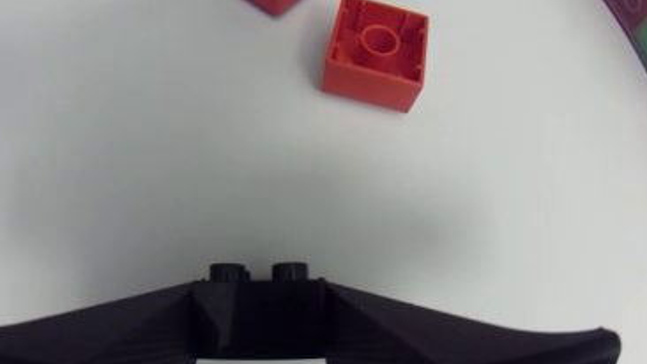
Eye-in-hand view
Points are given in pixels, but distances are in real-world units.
Measured point to point, the spot at (x=135, y=89) and the spot at (x=547, y=133) are 165 millimetres apart.
The distance from the camera to the spot at (x=425, y=175) is 137 millimetres.
The spot at (x=135, y=89) appears at a camera distance of 137 millimetres.
Along the camera's viewing axis, the spot at (x=340, y=156) is 136 millimetres out.
The scene depth at the spot at (x=547, y=133) is 149 millimetres.
